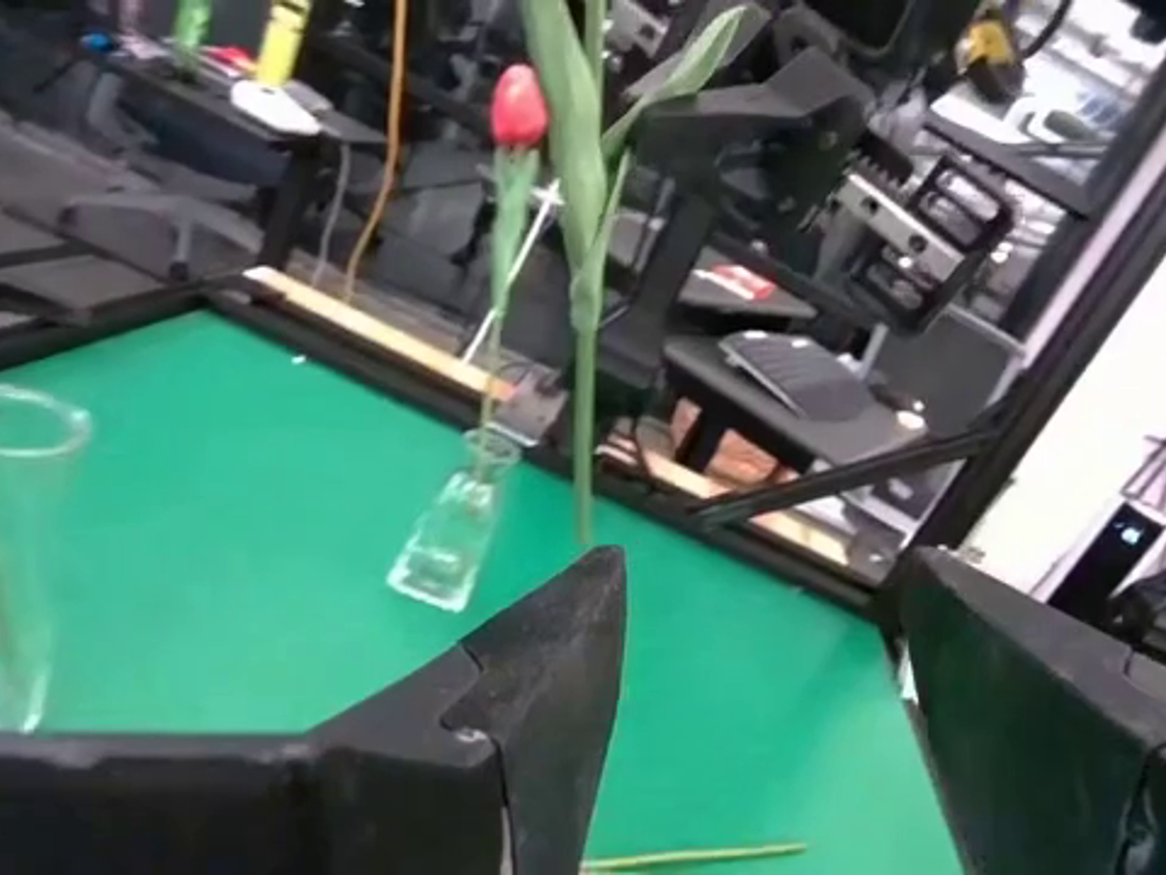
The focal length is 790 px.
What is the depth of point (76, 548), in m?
0.412
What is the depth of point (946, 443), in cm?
73.6
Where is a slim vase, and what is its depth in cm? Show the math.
Position in the image: (440, 560)
Endpoints: (423, 598), (504, 437)
Size in pixels = √((504 - 423)² + (598 - 437)²) = 180 px
True size ≈ 11.7 cm
Depth = focal length · true size / size in pixels = 790 · 11.7 / 180 = 51.4 cm
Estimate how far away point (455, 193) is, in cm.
341.4
